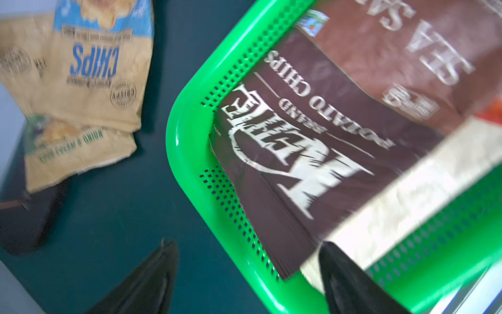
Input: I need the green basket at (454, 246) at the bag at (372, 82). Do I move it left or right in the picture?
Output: Left
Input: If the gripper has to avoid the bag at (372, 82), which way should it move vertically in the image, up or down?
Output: Down
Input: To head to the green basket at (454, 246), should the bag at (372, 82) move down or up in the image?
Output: Down
